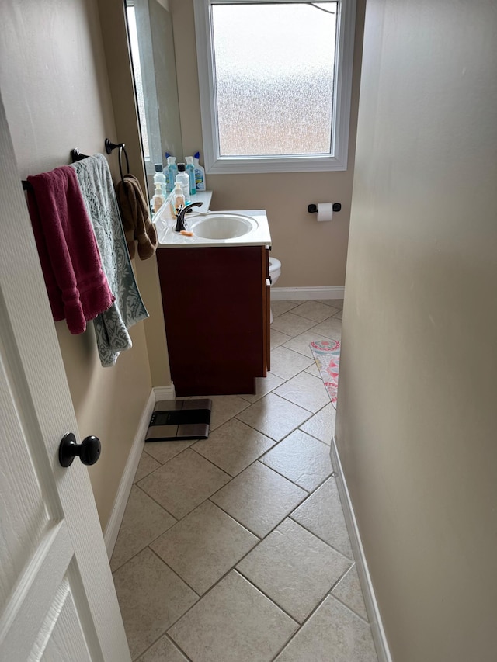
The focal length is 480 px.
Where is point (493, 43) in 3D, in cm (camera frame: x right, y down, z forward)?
(37, -44, 73)

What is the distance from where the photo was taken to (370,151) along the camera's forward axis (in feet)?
4.66

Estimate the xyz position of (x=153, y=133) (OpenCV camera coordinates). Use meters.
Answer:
(-0.49, -1.03, 2.50)

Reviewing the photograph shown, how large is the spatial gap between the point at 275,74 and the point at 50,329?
297cm

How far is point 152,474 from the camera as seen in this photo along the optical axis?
2180 mm

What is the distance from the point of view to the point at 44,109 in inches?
52.6

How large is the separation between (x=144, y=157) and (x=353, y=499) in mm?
1734

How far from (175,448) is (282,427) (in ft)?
1.79

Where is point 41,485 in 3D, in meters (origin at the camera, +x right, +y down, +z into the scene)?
(-0.35, 0.26, 0.81)

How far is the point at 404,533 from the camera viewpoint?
3.95 feet

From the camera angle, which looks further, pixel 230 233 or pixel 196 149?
pixel 196 149

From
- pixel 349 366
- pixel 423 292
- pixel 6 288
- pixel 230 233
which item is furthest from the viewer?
pixel 230 233

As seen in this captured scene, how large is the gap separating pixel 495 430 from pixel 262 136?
306 cm

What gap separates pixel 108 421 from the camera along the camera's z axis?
1.84m

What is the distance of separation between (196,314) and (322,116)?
6.06ft

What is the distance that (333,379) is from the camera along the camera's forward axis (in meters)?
2.87

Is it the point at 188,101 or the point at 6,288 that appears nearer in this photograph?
the point at 6,288

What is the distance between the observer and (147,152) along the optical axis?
2.31m

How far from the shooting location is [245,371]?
265cm

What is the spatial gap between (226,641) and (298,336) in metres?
2.12

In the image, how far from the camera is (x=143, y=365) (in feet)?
7.98

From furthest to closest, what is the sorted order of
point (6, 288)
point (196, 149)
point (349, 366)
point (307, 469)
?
point (196, 149), point (307, 469), point (349, 366), point (6, 288)

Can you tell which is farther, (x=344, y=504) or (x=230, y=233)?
(x=230, y=233)
